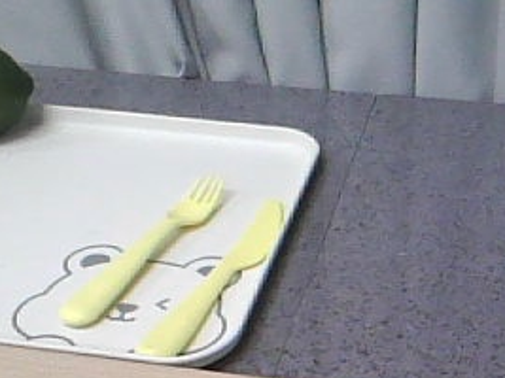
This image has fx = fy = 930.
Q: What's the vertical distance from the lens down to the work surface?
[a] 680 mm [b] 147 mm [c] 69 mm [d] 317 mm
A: d
